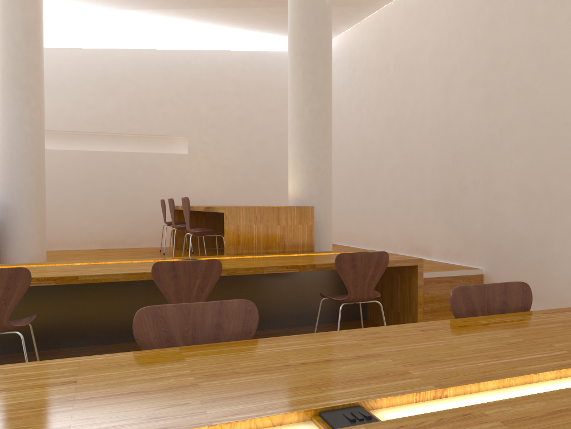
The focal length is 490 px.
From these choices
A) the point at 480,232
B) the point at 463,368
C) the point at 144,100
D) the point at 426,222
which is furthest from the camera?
the point at 144,100

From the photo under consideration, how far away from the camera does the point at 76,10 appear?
6.63 m

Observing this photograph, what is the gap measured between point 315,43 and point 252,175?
134 inches

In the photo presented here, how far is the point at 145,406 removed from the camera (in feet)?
3.21

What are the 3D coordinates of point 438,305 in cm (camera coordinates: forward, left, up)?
(458, -142, -84)

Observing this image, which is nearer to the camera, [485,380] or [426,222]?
[485,380]

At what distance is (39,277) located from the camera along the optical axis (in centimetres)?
273

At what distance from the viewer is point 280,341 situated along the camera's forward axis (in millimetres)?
1435

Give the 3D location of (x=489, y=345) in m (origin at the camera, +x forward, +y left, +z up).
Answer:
(1.39, -0.57, -0.37)

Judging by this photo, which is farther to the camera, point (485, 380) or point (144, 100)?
point (144, 100)

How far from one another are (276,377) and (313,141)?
3.63 meters

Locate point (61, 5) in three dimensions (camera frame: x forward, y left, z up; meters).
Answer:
(6.49, 2.94, 2.73)

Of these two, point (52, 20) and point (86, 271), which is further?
point (52, 20)

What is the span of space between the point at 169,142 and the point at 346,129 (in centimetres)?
267

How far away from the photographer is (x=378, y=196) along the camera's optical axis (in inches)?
258

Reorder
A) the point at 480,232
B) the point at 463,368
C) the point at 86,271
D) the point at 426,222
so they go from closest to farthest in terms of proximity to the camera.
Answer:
the point at 463,368, the point at 86,271, the point at 480,232, the point at 426,222

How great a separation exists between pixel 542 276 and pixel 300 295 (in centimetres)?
203

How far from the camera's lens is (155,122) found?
23.7ft

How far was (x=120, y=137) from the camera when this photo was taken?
23.8ft

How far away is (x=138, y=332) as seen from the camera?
1.47 meters

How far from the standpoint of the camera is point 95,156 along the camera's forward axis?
6.95 meters

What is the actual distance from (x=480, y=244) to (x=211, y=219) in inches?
145

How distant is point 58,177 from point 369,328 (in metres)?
6.27
